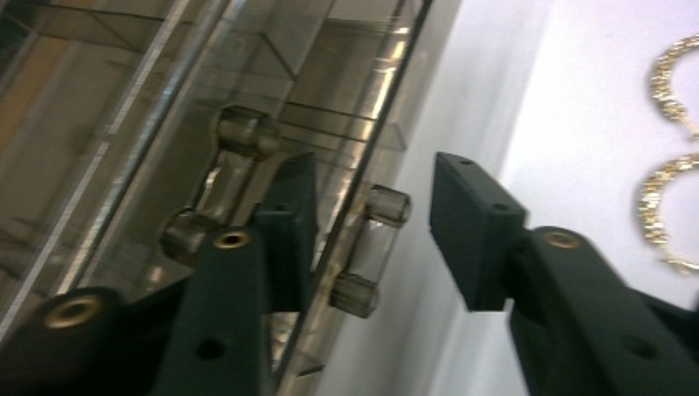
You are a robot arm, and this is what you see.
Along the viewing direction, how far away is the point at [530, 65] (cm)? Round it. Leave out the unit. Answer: 16
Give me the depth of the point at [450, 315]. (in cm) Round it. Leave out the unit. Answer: 13
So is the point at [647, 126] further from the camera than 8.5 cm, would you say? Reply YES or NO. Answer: YES
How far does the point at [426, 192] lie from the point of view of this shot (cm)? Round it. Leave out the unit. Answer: 15
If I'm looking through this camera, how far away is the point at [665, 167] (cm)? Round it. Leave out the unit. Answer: 13
